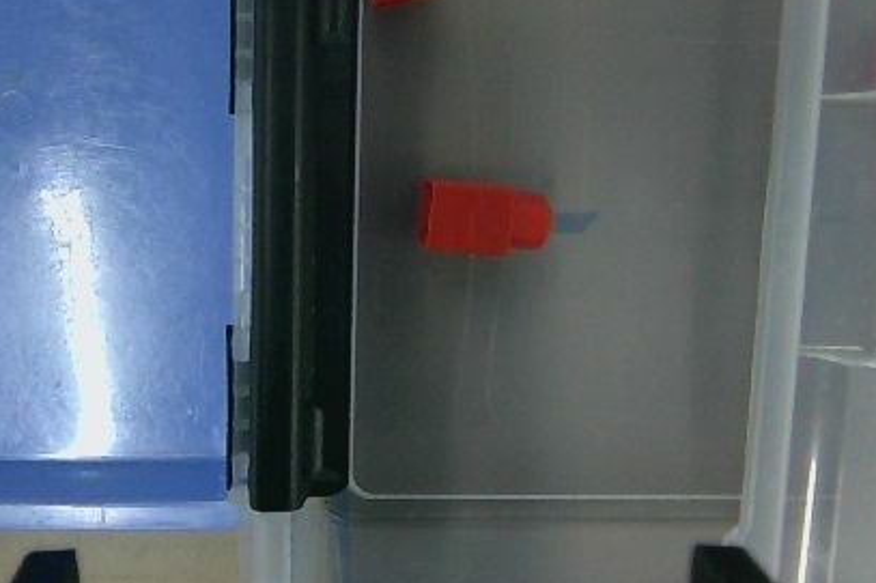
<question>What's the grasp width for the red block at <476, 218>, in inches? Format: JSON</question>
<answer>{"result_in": 1.2}</answer>
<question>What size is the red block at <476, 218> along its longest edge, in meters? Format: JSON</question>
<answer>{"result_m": 0.062}</answer>
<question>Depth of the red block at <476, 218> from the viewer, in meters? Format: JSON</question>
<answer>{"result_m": 0.446}</answer>
